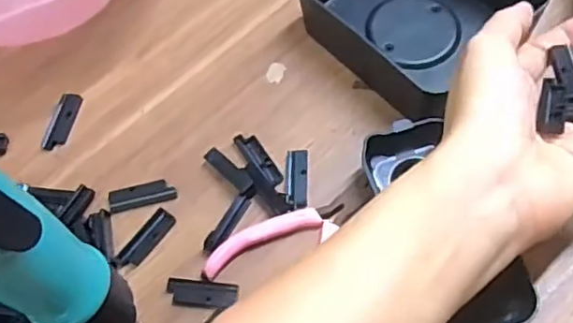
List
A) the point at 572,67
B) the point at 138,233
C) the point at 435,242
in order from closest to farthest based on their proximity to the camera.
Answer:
the point at 435,242, the point at 572,67, the point at 138,233

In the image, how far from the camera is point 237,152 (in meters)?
0.34

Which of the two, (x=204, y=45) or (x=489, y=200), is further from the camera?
(x=204, y=45)

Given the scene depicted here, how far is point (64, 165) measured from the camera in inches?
13.74

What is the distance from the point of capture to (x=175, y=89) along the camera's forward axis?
14.52 inches

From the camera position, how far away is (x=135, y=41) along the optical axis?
1.265 ft

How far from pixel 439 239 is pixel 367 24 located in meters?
0.19

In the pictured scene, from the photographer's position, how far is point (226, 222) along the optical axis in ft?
1.05

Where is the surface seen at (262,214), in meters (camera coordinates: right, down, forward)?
(-0.013, 0.028, 0.328)

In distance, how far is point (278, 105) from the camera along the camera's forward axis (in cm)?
35.5

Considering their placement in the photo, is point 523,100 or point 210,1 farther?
point 210,1

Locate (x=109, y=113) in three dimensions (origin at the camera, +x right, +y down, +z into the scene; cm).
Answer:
(-10.4, -2.8, 36.3)

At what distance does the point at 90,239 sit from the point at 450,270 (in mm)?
192

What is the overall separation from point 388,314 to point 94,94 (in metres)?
0.24

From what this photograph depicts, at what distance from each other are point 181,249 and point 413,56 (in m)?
0.17

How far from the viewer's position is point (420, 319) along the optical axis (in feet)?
0.70

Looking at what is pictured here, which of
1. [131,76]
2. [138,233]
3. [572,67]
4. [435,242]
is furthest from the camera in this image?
[131,76]

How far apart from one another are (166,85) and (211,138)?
49mm

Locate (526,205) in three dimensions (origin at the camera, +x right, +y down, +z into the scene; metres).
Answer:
(0.086, 0.016, 0.220)

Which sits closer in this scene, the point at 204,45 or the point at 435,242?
the point at 435,242

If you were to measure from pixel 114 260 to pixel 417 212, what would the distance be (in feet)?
0.56

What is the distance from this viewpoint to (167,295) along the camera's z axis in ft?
1.02

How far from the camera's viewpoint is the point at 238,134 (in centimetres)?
34.6
